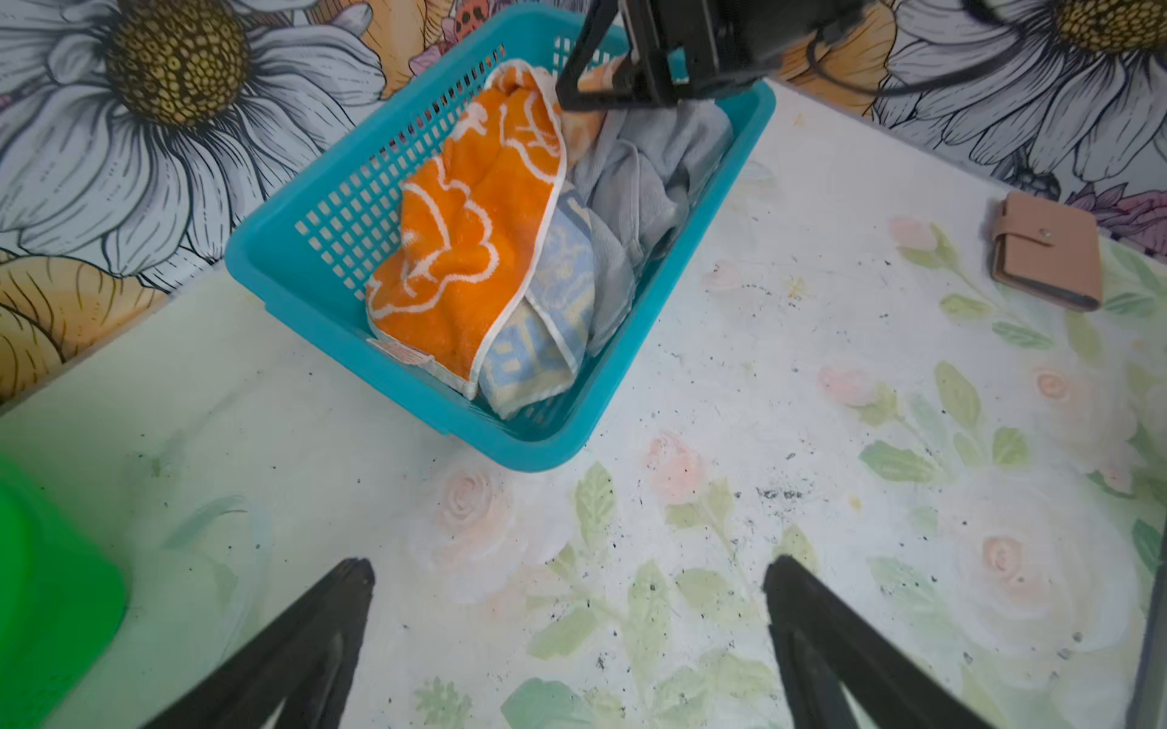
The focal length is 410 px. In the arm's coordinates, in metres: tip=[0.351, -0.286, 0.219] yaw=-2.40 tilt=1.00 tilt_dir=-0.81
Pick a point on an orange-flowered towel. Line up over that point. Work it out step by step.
Orange-flowered towel: pixel (444, 292)
Where the gripper would land: (574, 602)
Offset right in the picture ≈ -0.093 m
Offset up in the picture ≈ 0.186 m
Picture right, in the arm's axes = (cos(yaw), sin(yaw)) = (cos(-2.40), sin(-2.40)) = (-0.737, -0.675)
Picture up, in the arm's axes = (-sin(yaw), cos(yaw)) = (0.675, -0.737)
Move = offset right × picture right + offset up × picture up = -0.093 × (-0.737, -0.675) + 0.186 × (0.675, -0.737) = (0.194, -0.074) m
Target = tip + move = (0.351, -0.286) + (0.194, -0.074) = (0.545, -0.360) m
Length of the move = √(0.194² + (-0.074)²) = 0.208 m
Lined up to begin with (within 0.02 m)? 0.208 ≥ 0.02, so no
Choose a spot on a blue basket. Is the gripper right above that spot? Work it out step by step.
Blue basket: pixel (306, 249)
Where the gripper would land: (574, 602)
Offset right in the picture ≈ -0.192 m
Offset up in the picture ≈ 0.210 m
Picture right, in the arm's axes = (cos(yaw), sin(yaw)) = (cos(-2.40), sin(-2.40)) = (-0.737, -0.675)
Picture up, in the arm's axes = (-sin(yaw), cos(yaw)) = (0.675, -0.737)
Move = offset right × picture right + offset up × picture up = -0.192 × (-0.737, -0.675) + 0.210 × (0.675, -0.737) = (0.283, -0.025) m
Target = tip + move = (0.351, -0.286) + (0.283, -0.025) = (0.634, -0.311) m
Length of the move = √(0.283² + (-0.025)²) = 0.284 m
Lined up (within 0.02 m)? 0.284 ≥ 0.02, so no
